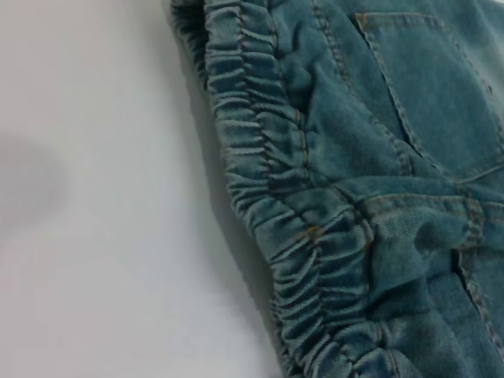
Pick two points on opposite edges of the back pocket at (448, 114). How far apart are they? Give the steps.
Actual span: about 12.6 cm
Edge pixels: (405, 13), (476, 177)
Span in pixels = sqrt((476 - 405)^2 + (177 - 13)^2) = 179 px
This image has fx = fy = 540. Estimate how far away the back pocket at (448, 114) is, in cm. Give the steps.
Depth = focal length * actual span / span in pixels = 540 * 12.6 / 179 = 38.0 cm
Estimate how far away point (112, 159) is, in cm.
23.9
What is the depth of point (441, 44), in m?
0.40
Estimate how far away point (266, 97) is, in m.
0.27
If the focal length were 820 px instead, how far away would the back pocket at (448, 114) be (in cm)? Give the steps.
Depth = focal length * actual span / span in pixels = 820 * 12.6 / 179 = 57.7 cm
